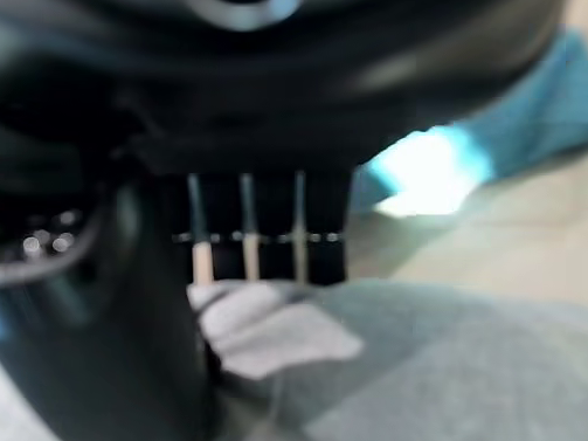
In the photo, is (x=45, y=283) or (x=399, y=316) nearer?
(x=45, y=283)

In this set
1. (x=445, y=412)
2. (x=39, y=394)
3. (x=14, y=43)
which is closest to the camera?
(x=14, y=43)

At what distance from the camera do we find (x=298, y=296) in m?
0.118

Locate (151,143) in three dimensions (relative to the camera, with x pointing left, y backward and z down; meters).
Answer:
(0.026, -0.064, -0.014)

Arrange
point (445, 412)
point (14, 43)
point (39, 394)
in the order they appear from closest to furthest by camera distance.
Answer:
point (14, 43)
point (39, 394)
point (445, 412)

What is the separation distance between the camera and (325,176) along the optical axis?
0.113 metres

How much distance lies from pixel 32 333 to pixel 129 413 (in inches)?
1.22

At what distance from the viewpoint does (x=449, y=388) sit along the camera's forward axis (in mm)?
100

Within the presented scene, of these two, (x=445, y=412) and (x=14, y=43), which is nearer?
(x=14, y=43)

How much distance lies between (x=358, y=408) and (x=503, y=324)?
0.054 meters

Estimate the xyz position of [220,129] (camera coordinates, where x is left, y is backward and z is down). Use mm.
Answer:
(13, -61, -16)

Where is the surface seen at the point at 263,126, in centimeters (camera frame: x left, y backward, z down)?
(0.5, -6.2, -1.6)

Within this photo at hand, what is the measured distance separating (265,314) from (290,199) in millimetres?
40

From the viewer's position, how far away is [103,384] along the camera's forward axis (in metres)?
0.067

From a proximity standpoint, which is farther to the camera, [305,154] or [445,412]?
[445,412]

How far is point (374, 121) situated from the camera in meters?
0.063

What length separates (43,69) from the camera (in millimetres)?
46

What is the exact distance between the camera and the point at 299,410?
0.099 m

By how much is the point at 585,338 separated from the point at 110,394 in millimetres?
135

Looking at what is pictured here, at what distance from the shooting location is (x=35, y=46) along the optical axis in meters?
0.044

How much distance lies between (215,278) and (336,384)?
57 mm

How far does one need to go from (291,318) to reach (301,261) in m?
0.029

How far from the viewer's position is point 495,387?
10.1cm
